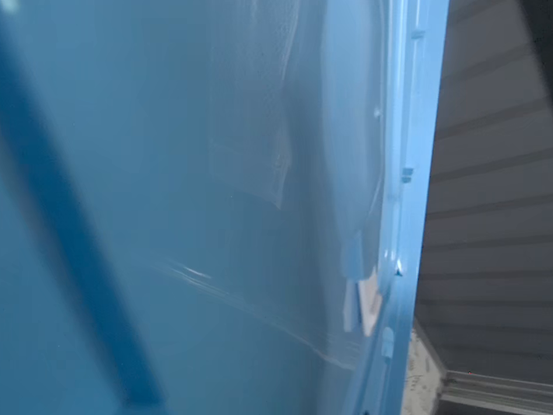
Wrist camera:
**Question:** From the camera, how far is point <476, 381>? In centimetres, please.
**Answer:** 73.7 cm.

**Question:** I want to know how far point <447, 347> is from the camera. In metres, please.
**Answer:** Point <447, 347> sits about 0.730 m away.

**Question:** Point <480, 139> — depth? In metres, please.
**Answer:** Looks like 0.468 m.

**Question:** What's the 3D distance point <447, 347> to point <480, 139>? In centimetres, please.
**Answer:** Best guess: 41.7 cm.

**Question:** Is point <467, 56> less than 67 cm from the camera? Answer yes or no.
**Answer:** yes

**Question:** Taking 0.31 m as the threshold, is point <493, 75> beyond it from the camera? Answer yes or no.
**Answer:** yes

